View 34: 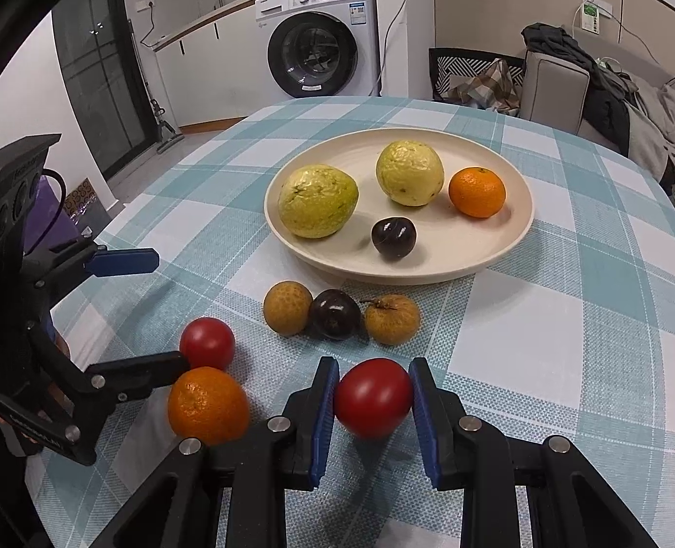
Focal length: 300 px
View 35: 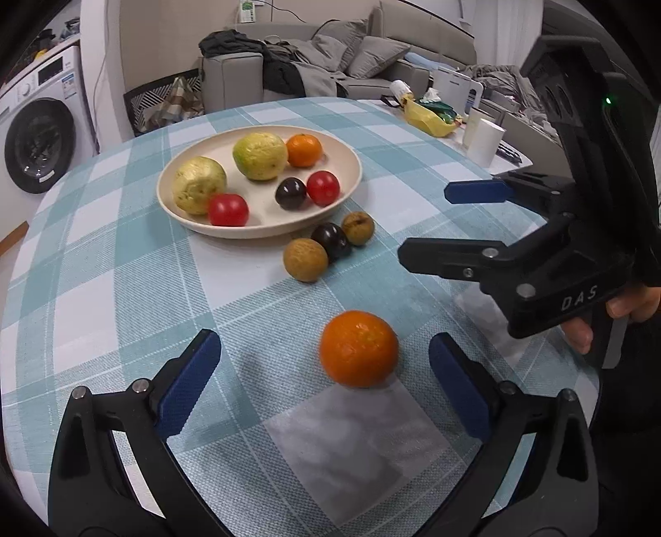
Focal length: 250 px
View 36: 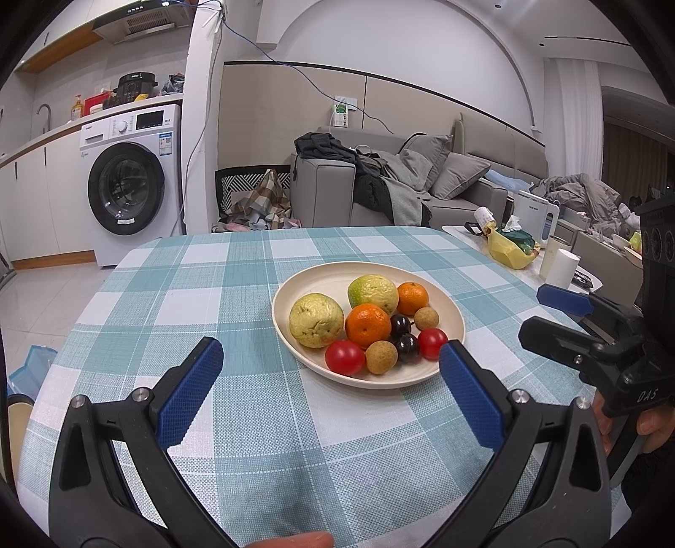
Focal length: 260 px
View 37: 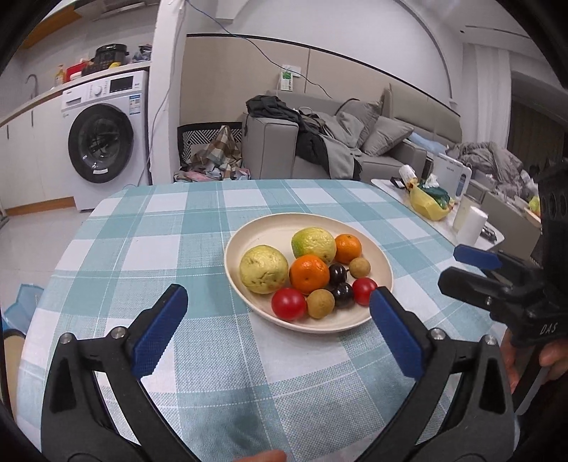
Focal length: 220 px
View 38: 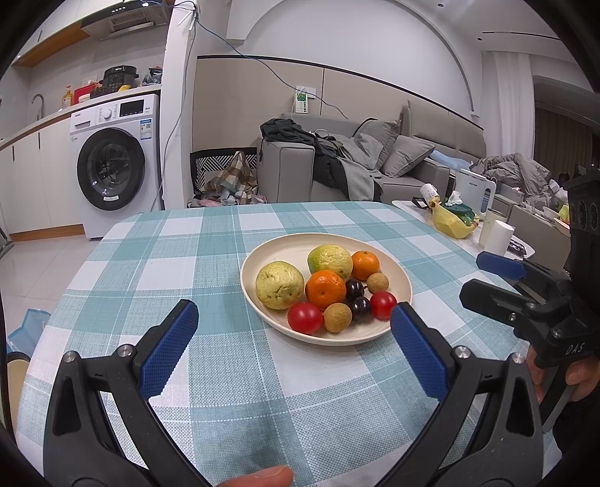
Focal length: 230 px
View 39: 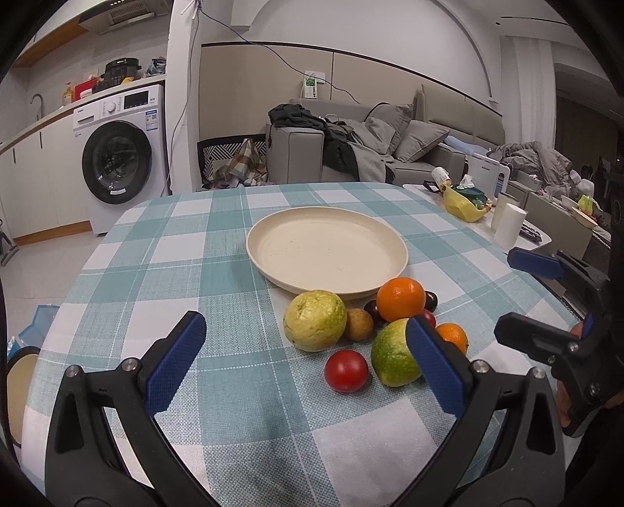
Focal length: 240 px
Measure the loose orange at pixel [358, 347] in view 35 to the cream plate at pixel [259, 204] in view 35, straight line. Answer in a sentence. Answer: Measured in 3D, the distance from the loose orange at pixel [358, 347] in view 35 to the cream plate at pixel [259, 204] in view 35 is 6.1 in.
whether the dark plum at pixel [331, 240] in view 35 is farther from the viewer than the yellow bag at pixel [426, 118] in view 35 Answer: No.
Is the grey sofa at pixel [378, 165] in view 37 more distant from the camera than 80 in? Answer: No.
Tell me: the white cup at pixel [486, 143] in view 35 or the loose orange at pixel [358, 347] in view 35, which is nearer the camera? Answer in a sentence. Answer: Of the white cup at pixel [486, 143] in view 35 and the loose orange at pixel [358, 347] in view 35, the shallower in depth is the loose orange.
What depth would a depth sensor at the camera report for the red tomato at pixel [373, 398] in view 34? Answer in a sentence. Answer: The camera sees the red tomato at pixel [373, 398] in view 34 at a depth of 3.7 in.
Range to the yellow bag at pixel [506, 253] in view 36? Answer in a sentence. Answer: The yellow bag at pixel [506, 253] in view 36 sits 24.5 in from the camera.
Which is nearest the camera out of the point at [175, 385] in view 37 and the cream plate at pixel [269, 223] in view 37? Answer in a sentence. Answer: Between the cream plate at pixel [269, 223] in view 37 and the point at [175, 385] in view 37, the nearer to the camera turns out to be the point at [175, 385] in view 37.
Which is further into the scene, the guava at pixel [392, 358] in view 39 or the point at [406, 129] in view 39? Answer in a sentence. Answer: Comparing the guava at pixel [392, 358] in view 39 with the point at [406, 129] in view 39, the object at greater depth is the point at [406, 129] in view 39.
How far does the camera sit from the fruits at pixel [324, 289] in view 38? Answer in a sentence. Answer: The fruits at pixel [324, 289] in view 38 lies at roughly 8.6 in from the camera.
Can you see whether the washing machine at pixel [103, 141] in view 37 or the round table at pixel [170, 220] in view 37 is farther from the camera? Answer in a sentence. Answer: Ranking the washing machine at pixel [103, 141] in view 37 and the round table at pixel [170, 220] in view 37 by depth, the farther comes out as the washing machine.
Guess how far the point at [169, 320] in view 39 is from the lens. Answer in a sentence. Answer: The camera sees the point at [169, 320] in view 39 at a depth of 7.6 in.
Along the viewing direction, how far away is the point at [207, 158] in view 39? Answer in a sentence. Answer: The camera sees the point at [207, 158] in view 39 at a depth of 61.9 in.
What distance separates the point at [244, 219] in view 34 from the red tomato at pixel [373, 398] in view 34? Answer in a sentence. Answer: The direct distance between the point at [244, 219] in view 34 and the red tomato at pixel [373, 398] in view 34 works out to 7.8 in.
